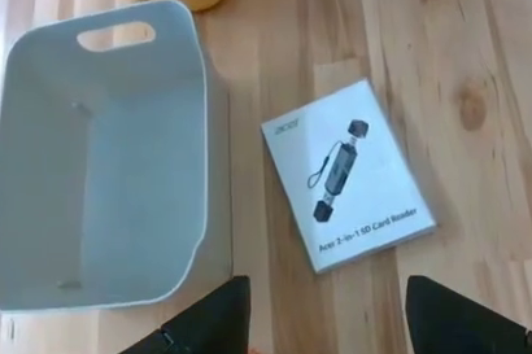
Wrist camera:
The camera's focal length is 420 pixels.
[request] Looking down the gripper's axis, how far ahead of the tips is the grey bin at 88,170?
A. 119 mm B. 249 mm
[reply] B. 249 mm
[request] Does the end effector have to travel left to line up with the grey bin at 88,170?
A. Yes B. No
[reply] A. Yes
